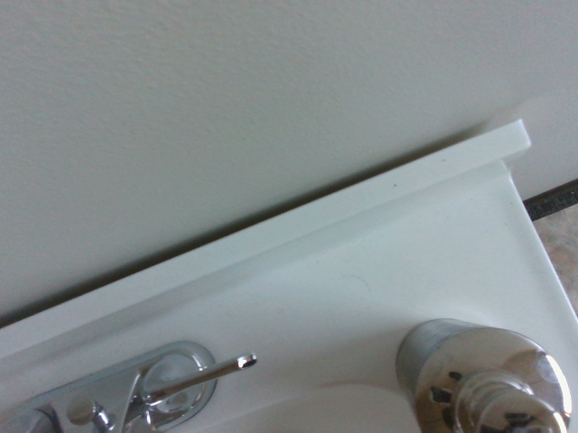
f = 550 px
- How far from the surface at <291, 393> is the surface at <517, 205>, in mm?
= 190
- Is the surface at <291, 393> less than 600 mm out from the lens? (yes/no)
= Yes
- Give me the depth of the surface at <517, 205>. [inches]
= 14.1
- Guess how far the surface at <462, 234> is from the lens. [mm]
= 359
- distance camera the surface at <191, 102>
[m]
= 0.173
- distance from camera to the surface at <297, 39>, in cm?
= 16.1
